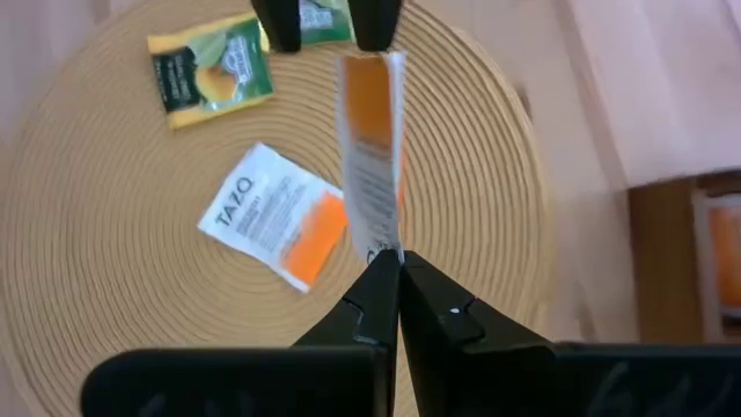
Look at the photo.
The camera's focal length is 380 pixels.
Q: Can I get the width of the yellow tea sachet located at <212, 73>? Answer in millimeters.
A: 74 millimetres
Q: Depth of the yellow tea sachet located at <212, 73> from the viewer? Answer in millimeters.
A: 248 millimetres
